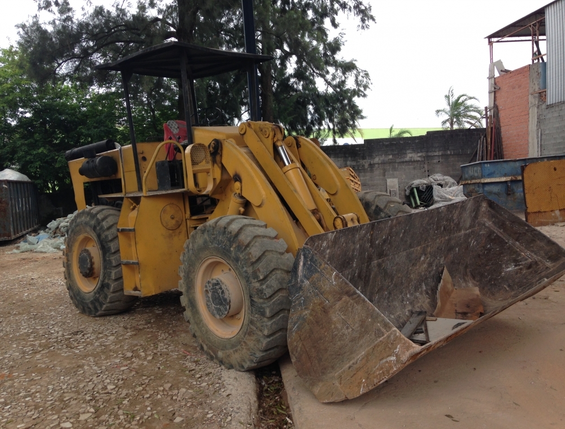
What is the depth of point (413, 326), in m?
3.881
